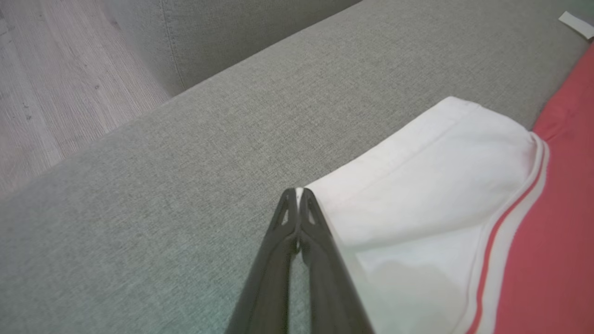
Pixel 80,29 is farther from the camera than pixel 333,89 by 393 mm.
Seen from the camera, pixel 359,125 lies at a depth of 151 mm.
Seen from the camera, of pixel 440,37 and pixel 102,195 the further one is pixel 440,37.
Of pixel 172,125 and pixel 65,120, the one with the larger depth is pixel 65,120.
